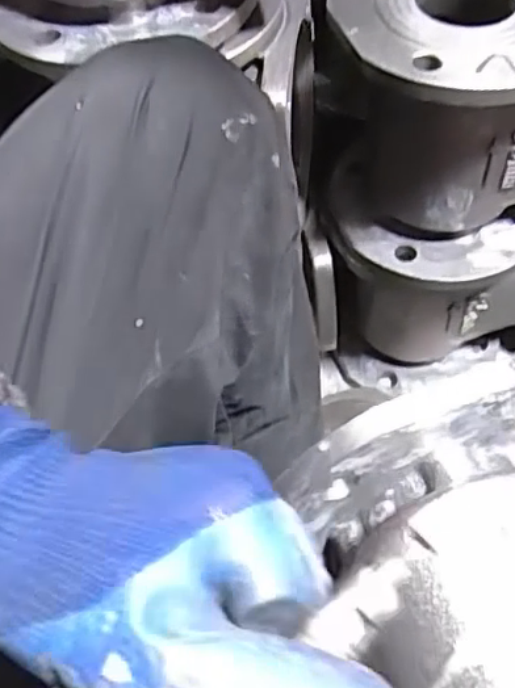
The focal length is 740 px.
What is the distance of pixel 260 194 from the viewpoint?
0.356 meters

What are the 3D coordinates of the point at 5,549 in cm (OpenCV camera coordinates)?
(-6.7, 5.4, 21.2)

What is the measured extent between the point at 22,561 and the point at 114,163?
176mm

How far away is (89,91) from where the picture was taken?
0.326 meters

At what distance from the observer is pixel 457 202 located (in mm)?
526

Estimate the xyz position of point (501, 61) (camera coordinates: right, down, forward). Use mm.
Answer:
(145, -168, 414)

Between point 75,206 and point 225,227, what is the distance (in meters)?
0.071

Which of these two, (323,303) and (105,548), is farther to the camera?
(323,303)

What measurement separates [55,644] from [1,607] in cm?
1.8

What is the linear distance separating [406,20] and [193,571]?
0.370m

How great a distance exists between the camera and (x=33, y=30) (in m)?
0.450

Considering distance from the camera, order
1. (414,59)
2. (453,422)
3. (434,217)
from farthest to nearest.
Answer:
(434,217)
(414,59)
(453,422)

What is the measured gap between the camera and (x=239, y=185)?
1.145 feet

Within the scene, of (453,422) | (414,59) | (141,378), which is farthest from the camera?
(414,59)

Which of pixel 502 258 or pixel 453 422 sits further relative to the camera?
pixel 502 258

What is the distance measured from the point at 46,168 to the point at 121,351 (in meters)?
0.089

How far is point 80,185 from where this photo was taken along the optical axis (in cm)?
32.0

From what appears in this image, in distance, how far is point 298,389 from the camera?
53.0 cm

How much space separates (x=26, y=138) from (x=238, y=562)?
0.220 meters

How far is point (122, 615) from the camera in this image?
0.193m

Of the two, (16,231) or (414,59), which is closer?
(16,231)

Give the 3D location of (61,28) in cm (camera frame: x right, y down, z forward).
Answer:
(-12.4, -19.9, 44.5)

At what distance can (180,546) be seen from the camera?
203 millimetres
